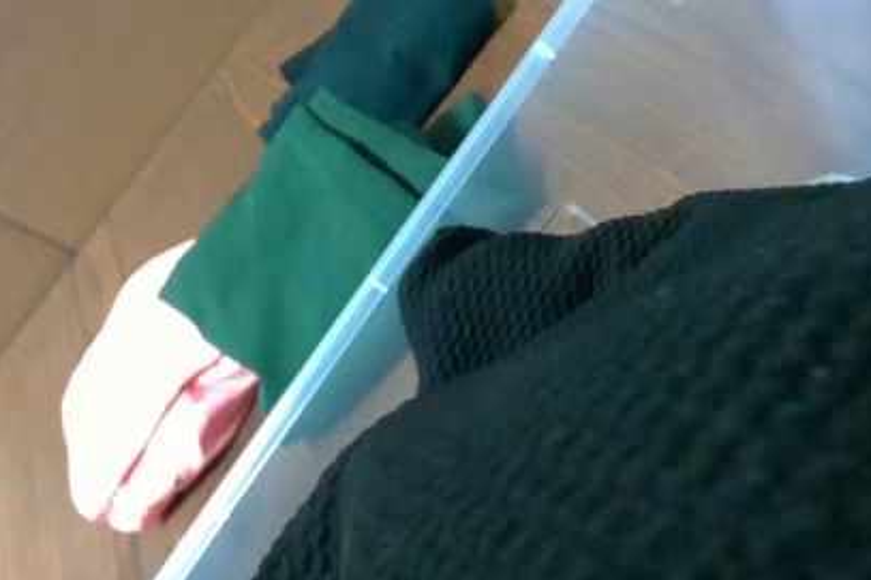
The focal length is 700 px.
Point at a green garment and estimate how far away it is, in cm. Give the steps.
Pixel: (272, 270)
Opposite edges: (218, 346), (378, 123)
Size in the image = √((378 − 218)² + (346 − 123)²) = 274 px
True size ≈ 14.9 cm
Distance = focal length × true size / size in the image = 700 × 14.9 / 274 = 38.1 cm
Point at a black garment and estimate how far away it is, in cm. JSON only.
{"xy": [390, 60], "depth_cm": 43.9}
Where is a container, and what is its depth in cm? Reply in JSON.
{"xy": [670, 97], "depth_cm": 33.7}
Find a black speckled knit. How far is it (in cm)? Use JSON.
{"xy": [756, 523], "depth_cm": 5.7}
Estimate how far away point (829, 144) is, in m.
0.28
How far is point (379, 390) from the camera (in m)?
0.21
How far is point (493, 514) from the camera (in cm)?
7.0
